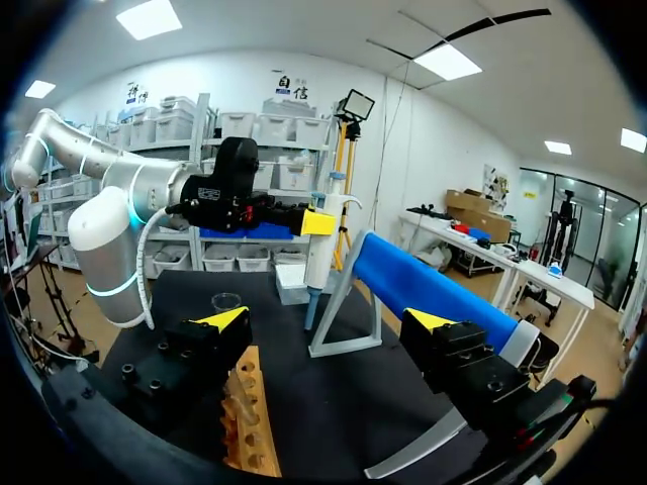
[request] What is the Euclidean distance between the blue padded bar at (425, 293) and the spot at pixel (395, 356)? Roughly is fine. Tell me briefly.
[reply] About 289 mm.
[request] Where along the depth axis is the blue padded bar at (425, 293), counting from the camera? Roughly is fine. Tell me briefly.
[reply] 200 mm or so.
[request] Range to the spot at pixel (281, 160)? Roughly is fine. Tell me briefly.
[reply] It's roughly 1624 mm from the lens.
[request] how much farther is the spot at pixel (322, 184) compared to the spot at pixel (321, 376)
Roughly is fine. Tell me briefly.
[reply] Roughly 1858 mm farther from the camera.
